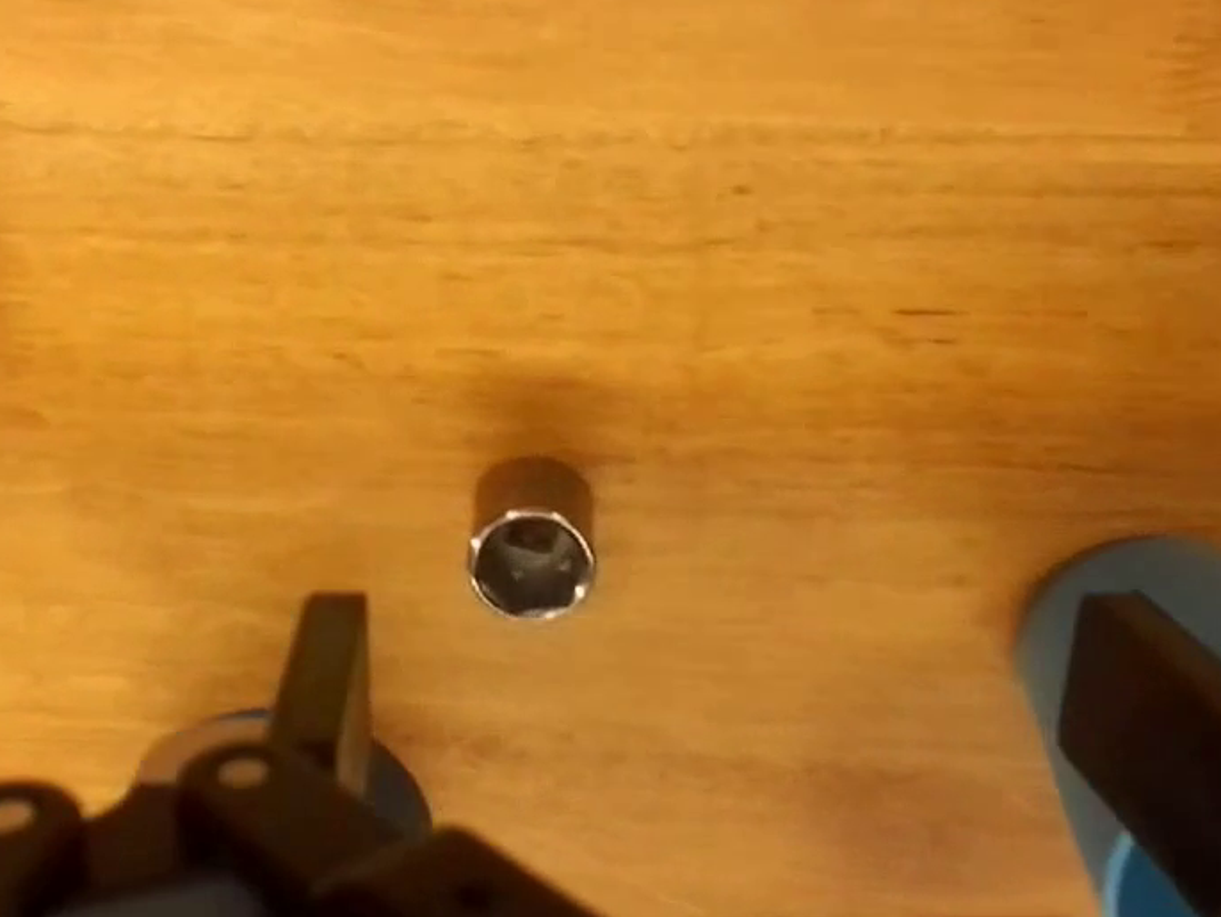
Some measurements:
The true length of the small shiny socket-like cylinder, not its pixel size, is 4 cm.
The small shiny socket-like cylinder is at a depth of 27 cm.
